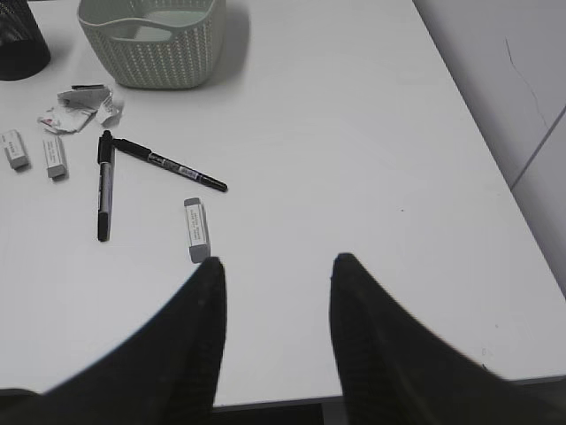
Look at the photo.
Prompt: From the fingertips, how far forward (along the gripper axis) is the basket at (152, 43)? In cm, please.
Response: Close to 39.4 centimetres.

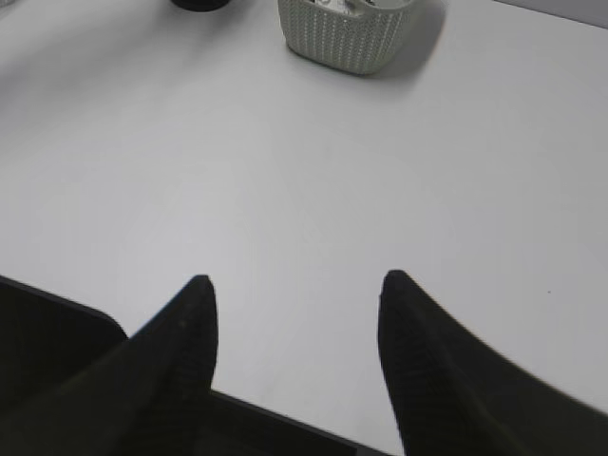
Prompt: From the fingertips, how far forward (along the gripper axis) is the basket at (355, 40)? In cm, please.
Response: Close to 39.8 centimetres.

